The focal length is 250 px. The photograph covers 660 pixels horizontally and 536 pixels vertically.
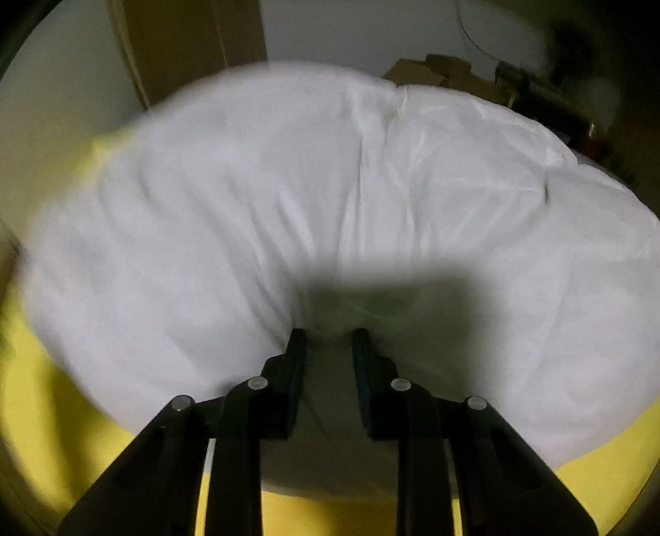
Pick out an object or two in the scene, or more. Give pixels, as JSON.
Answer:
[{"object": "white garment", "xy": [330, 198]}]

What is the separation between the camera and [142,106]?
0.538 m

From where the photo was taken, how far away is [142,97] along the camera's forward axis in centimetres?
52.6

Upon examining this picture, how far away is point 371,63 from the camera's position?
54.77 inches

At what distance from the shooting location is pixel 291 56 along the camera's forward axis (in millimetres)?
1420

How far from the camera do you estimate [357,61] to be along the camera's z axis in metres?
1.400

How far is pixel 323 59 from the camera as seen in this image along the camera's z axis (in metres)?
1.430
